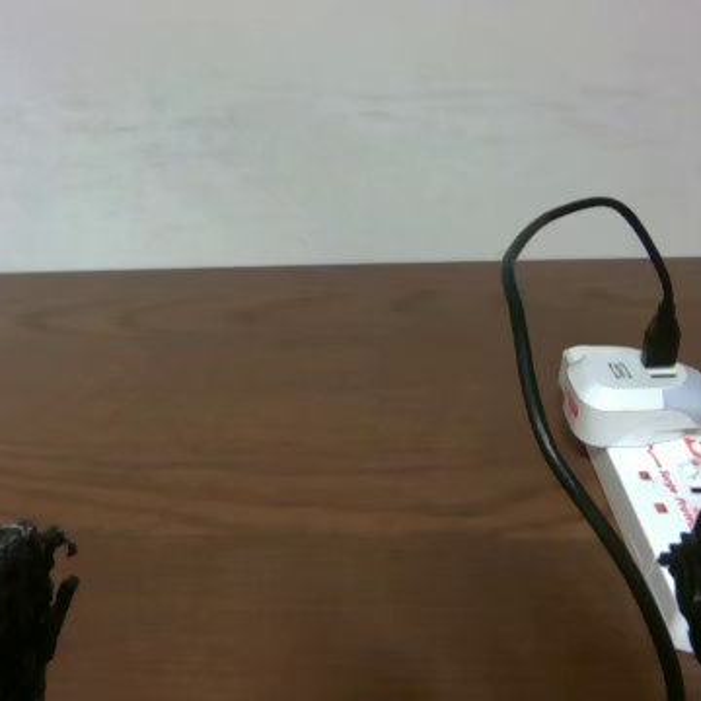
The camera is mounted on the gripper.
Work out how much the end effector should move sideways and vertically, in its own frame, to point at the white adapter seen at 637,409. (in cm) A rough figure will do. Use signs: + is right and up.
(15, -10)

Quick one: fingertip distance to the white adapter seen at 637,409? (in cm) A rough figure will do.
28

